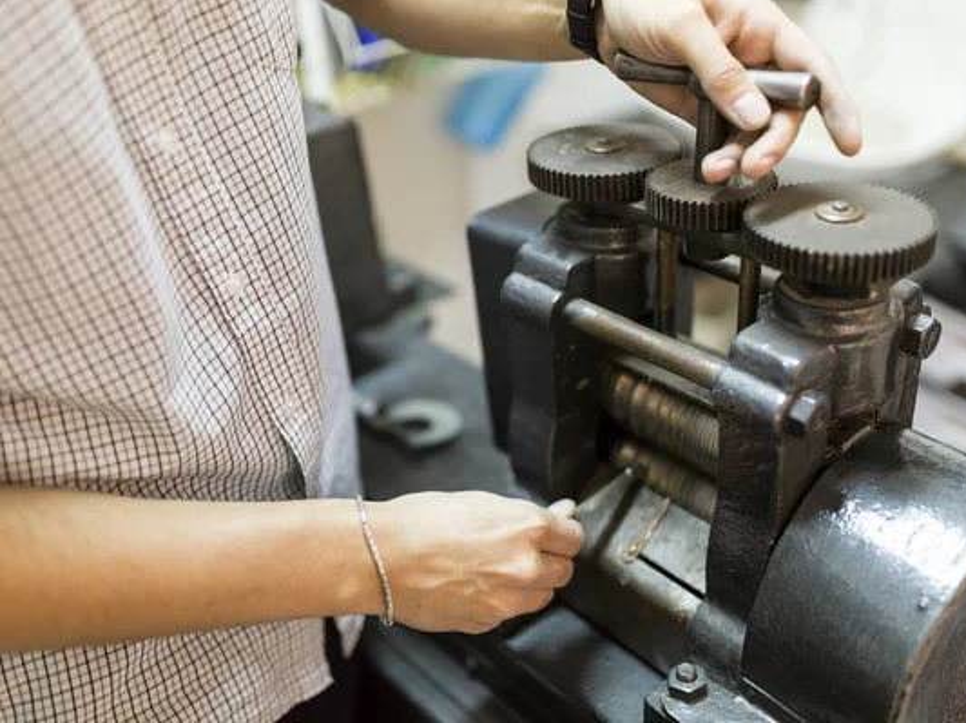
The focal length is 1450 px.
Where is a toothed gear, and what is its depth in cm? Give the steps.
Pixel: (841, 232)
Edge pixels: (745, 229), (936, 236)
Span in the image = sqrt((936 - 745)**2 + (236 - 229)**2) = 191 px
Real span ~ 9.6 cm
Distance from the camera = focal length * real span / span in the image = 1450 * 9.6 / 191 = 72.9 cm
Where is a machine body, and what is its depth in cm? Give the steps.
Pixel: (753, 439)
Edge pixels: (540, 140), (959, 716)
Span in the image = sqrt((959 - 540)**2 + (716 - 140)**2) = 712 px
Real span ~ 38.1 cm
Distance from the camera = focal length * real span / span in the image = 1450 * 38.1 / 712 = 77.6 cm
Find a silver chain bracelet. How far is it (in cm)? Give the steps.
Pixel: (377, 562)
Edge pixels: (359, 495), (392, 624)
Span in the image = sqrt((392 - 359)**2 + (624 - 495)**2) = 133 px
Real span ~ 7.6 cm
Distance from the camera = focal length * real span / span in the image = 1450 * 7.6 / 133 = 82.9 cm
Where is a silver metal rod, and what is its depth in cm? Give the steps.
Pixel: (644, 343)
Edge pixels: (566, 308), (716, 375)
Span in the image = sqrt((716 - 566)**2 + (375 - 308)**2) = 164 px
Real span ~ 9.3 cm
Distance from the camera = focal length * real span / span in the image = 1450 * 9.3 / 164 = 82.2 cm
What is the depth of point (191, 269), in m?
0.79
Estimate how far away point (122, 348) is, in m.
0.74
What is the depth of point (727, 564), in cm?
78.6
